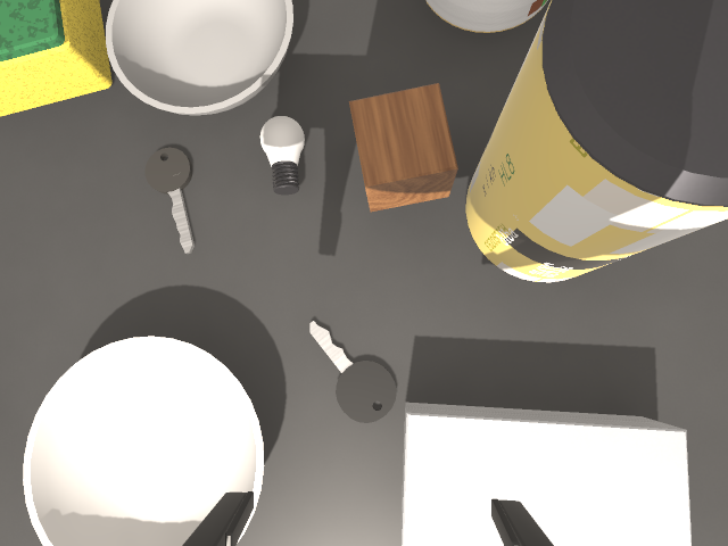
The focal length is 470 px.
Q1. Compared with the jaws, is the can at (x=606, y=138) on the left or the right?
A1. Right.

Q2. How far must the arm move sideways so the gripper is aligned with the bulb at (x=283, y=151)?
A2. 4.0 cm to the left.

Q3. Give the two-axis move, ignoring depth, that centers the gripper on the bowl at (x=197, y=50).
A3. 8.7 cm to the left, 16.2 cm up.

